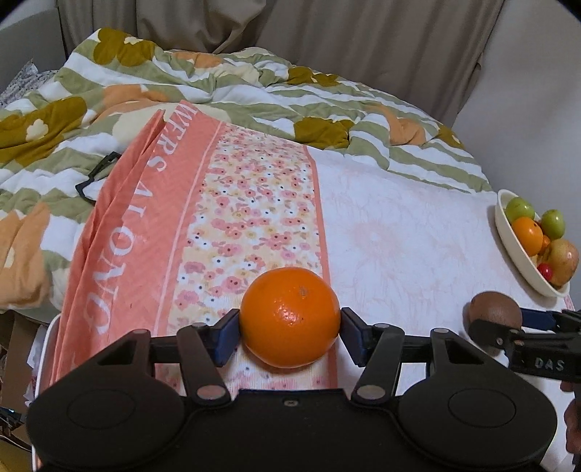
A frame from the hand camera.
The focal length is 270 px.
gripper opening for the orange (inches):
2.1
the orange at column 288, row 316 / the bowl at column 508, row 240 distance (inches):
12.8
